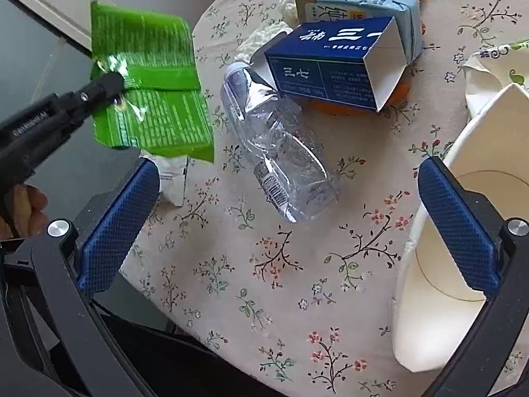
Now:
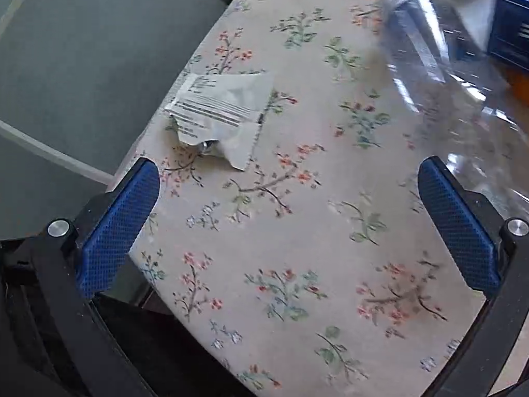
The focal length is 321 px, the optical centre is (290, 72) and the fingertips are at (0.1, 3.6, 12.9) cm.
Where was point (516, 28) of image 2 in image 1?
[282, 71]
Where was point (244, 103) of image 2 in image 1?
[173, 164]
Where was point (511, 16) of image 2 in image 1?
[276, 65]
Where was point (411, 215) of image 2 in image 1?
[267, 205]
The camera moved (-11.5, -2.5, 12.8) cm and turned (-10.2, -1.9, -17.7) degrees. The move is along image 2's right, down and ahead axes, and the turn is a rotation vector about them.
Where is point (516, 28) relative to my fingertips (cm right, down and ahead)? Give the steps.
In image 1: (282, 71)
Lens distortion: too large to triangulate
Estimated depth ≈ 14.3 cm
Right of the camera ≈ 12.4 cm
Down from the camera ≈ -2.5 cm
From the fingertips = (right, down, depth) - fingertips = (12.4, -2.5, 14.3) - (0.1, 3.6, 12.9) = (12.3, -6.1, 1.4) cm
Is that point where the fingertips would close? no
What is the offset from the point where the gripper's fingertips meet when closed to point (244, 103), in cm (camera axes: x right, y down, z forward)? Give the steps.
In image 1: (173, 164)
Lens distortion: too large to triangulate
Estimated depth ≈ 25.8 cm
Right of the camera = (x - centre x) · depth / focal length = (244 - 290) · 25.8 / 321 = -3.7 cm
Down from the camera = (y - centre y) · depth / focal length = (103 - 72) · 25.8 / 321 = 2.5 cm
From the fingertips = (right, down, depth) - fingertips = (-3.7, 2.5, 25.8) - (0.1, 3.6, 12.9) = (-3.8, -1.1, 12.9) cm
Is that point where the fingertips would close? no
